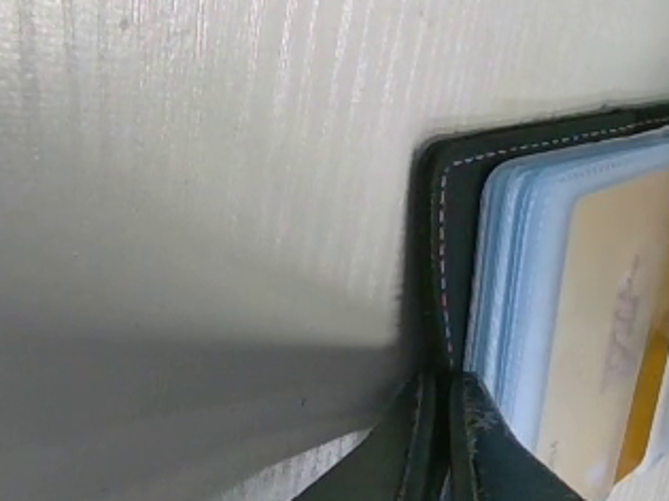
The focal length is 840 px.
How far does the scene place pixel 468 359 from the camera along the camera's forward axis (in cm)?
15.1

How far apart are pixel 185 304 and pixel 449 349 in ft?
0.172

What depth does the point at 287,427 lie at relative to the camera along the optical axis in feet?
0.438

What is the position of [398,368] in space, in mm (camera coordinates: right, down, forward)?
(11, 21, 147)

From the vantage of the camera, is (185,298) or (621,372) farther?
(621,372)

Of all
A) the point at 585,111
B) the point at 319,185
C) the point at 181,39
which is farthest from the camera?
the point at 585,111

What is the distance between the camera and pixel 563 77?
150mm

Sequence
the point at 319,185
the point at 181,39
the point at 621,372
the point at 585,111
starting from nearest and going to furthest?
the point at 181,39, the point at 319,185, the point at 585,111, the point at 621,372

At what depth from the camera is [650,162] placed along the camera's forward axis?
164 millimetres

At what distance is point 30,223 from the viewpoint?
0.097 m

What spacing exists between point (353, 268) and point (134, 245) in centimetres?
3.7

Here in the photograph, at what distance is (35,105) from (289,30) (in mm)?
33

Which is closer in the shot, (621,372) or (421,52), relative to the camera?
(421,52)

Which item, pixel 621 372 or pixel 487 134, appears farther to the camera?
pixel 621 372

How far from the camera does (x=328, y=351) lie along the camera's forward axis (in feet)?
0.440

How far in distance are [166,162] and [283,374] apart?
0.040m

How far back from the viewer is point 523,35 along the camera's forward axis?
0.456 feet

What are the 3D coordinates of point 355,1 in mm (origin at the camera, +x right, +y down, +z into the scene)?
(3, -34, 115)

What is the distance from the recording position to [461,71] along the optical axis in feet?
0.434

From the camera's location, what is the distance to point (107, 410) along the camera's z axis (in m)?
0.111

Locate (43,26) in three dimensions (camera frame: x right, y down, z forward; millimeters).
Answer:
(-29, -23, 91)

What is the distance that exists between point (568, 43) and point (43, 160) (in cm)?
9.4
